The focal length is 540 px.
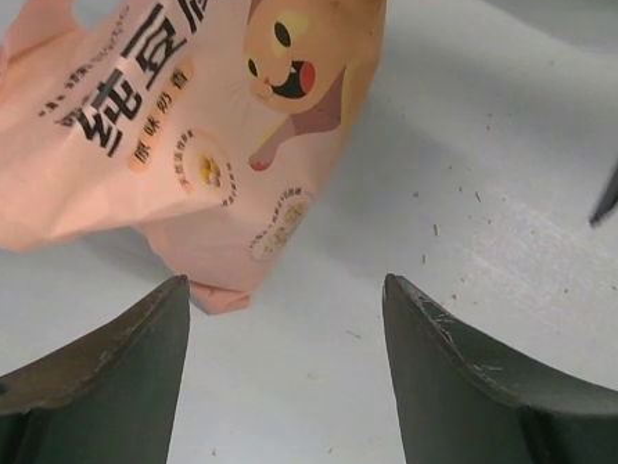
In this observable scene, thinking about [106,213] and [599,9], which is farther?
[599,9]

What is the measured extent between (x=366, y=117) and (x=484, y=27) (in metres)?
0.113

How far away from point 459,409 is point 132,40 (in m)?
0.171

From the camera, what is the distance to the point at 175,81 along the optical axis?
22.7cm

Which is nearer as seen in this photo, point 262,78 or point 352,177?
point 262,78

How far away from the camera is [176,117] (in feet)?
0.766

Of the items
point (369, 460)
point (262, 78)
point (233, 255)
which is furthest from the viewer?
point (369, 460)

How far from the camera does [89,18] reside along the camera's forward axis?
0.375 metres

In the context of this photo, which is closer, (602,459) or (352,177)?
(602,459)

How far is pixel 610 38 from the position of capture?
0.400 m

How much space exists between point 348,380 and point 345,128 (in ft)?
0.536

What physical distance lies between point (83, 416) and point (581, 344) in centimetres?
37.0

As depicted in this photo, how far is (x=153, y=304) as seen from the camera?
121 mm

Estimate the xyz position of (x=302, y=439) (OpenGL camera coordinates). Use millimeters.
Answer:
(-4, -134, -350)

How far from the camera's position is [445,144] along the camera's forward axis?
38.1cm

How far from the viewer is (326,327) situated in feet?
1.181

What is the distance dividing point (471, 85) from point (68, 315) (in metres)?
0.320

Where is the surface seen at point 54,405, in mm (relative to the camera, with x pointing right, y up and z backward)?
(-32, -22, -67)

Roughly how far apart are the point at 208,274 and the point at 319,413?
0.118 meters

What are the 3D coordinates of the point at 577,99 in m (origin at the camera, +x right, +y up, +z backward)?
(0.195, 0.096, -0.393)

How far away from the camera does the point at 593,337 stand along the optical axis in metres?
0.372

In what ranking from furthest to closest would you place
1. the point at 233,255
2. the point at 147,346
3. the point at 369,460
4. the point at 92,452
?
the point at 369,460 > the point at 233,255 > the point at 147,346 > the point at 92,452

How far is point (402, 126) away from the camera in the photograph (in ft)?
1.248
